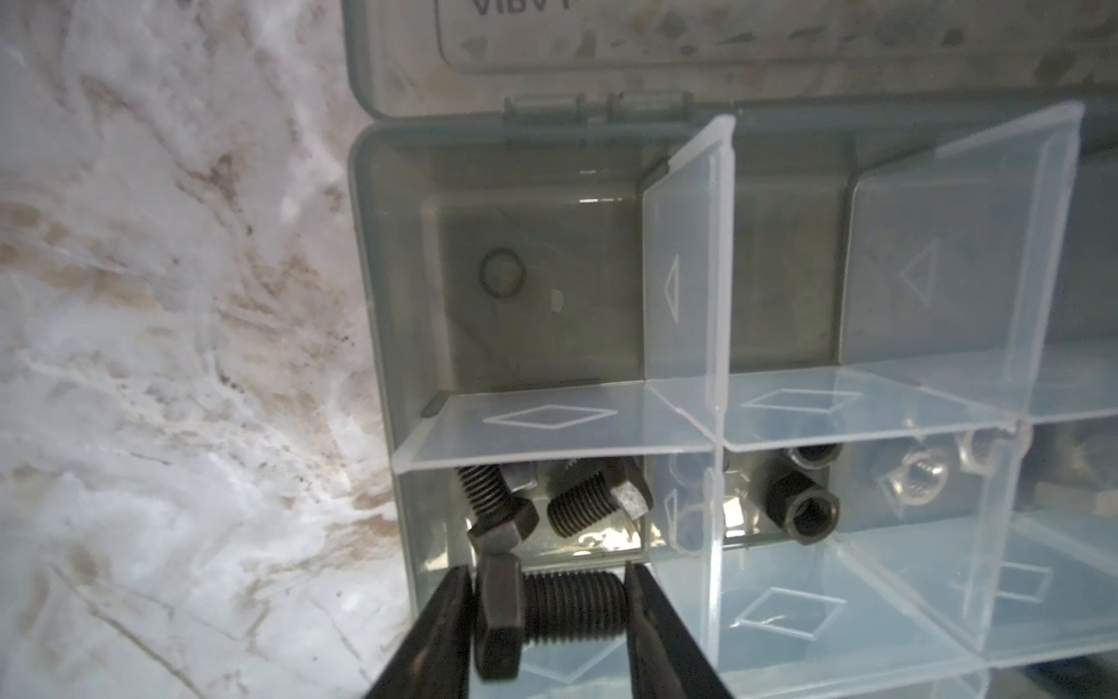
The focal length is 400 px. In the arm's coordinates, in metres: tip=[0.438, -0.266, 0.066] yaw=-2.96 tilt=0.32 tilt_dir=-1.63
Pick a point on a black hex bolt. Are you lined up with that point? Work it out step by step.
Black hex bolt: at (562, 611)
Where the gripper would land: (548, 594)
Error right in the picture ≈ 0.002 m
Error up in the picture ≈ 0.002 m
Picture right, in the arm's axes = (cos(yaw), sin(yaw)) = (cos(-2.96), sin(-2.96)) = (-0.984, -0.181)
Picture up, in the arm's axes = (-sin(yaw), cos(yaw)) = (0.181, -0.984)
Move = error right · picture right + error up · picture up = 0.002 · (-0.984, -0.181) + 0.002 · (0.181, -0.984) = (-0.002, -0.002) m
New position = tip + move = (0.438, -0.266) + (-0.002, -0.002) = (0.436, -0.268) m
Length of the move = √((-0.002)² + (-0.002)²) = 0.003 m
Lined up (within 0.02 m)? 0.003 < 0.02, so yes
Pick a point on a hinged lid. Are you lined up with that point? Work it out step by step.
Hinged lid: at (725, 49)
Where the gripper would land: (548, 594)
Error right in the picture ≈ 0.061 m
Error up in the picture ≈ 0.139 m
Picture right, in the arm's axes = (cos(yaw), sin(yaw)) = (cos(-2.96), sin(-2.96)) = (-0.984, -0.181)
Picture up, in the arm's axes = (-sin(yaw), cos(yaw)) = (0.181, -0.984)
Move = error right · picture right + error up · picture up = 0.061 · (-0.984, -0.181) + 0.139 · (0.181, -0.984) = (-0.035, -0.148) m
New position = tip + move = (0.438, -0.266) + (-0.035, -0.148) = (0.403, -0.414) m
Length of the move = √((-0.035)² + (-0.148)²) = 0.152 m
Lined up (within 0.02 m)? 0.152 ≥ 0.02, so no
